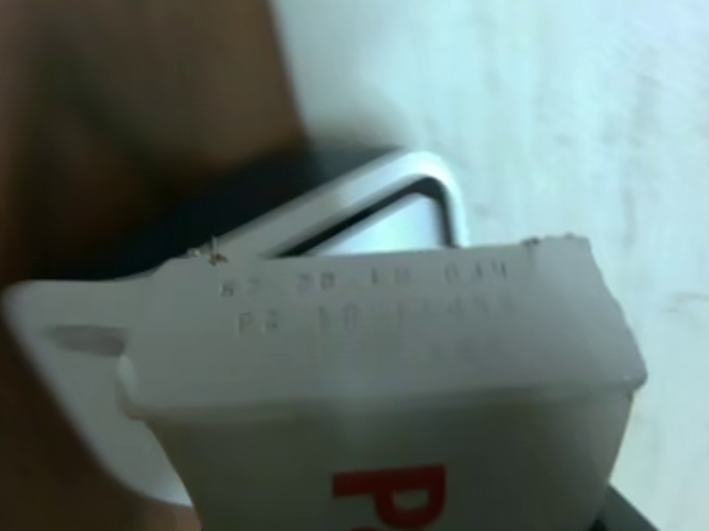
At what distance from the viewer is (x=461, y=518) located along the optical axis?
0.064m

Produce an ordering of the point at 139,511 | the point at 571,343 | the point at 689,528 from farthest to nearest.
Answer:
the point at 689,528 → the point at 139,511 → the point at 571,343

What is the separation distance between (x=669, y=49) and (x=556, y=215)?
66 millimetres

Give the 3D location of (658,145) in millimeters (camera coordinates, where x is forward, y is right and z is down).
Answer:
(183, 96, -38)

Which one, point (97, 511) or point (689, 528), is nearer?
point (97, 511)

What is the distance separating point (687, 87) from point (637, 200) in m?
0.039

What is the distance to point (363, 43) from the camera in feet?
0.731

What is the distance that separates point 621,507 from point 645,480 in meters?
0.212

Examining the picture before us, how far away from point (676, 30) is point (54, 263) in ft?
0.620

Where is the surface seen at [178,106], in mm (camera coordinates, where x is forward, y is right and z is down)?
(206, -58, -53)

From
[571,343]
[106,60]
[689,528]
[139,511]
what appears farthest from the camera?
[689,528]

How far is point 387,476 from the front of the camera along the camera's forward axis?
6.0cm

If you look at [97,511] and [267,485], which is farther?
[97,511]

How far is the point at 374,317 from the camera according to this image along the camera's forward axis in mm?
61

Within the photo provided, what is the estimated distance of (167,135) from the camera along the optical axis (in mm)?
203

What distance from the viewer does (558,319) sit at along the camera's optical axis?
6.0cm

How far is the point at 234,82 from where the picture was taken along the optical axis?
22.5 centimetres

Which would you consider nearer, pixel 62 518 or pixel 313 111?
pixel 62 518

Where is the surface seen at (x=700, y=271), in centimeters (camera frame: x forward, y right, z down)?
(19.4, 11.7, 0.2)

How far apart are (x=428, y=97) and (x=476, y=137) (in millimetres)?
23

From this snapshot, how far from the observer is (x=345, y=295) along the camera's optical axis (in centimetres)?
6.3

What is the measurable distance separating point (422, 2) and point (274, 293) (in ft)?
0.557

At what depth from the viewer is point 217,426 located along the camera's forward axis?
0.057 metres
